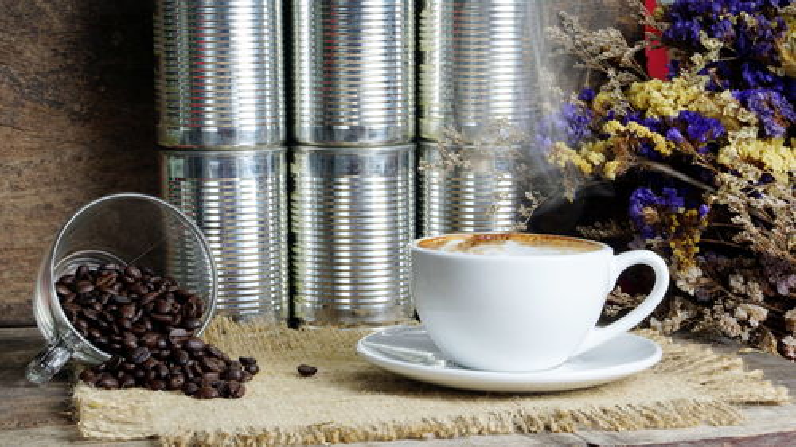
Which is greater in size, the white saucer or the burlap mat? The burlap mat.
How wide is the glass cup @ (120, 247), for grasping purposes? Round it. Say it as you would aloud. Nine centimetres.
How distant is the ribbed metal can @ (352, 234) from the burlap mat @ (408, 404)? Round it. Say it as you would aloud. Twenty-two centimetres.
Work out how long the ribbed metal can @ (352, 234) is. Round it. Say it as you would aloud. Ten centimetres.
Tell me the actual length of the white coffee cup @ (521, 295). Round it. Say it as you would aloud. Twelve centimetres.
